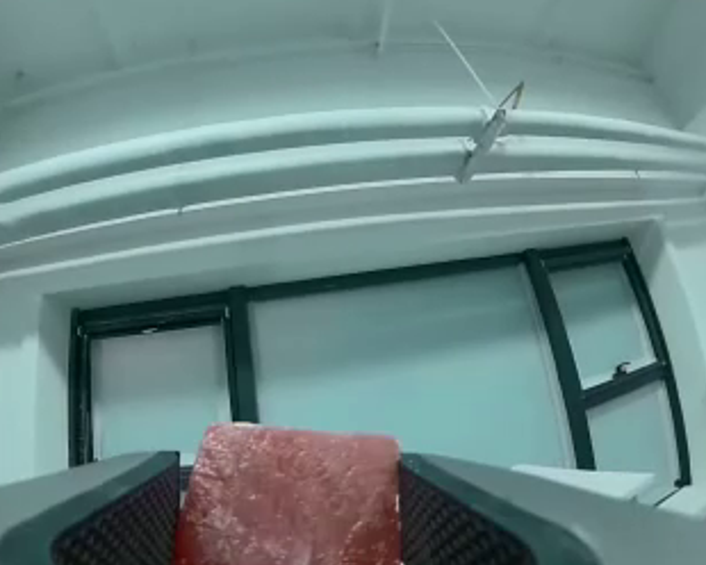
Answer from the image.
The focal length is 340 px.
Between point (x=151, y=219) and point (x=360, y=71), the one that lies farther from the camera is point (x=360, y=71).
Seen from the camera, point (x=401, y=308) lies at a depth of 1.88 m.
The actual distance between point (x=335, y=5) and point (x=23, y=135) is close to 2.09 m.
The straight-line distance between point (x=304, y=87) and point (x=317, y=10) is 0.55 m.
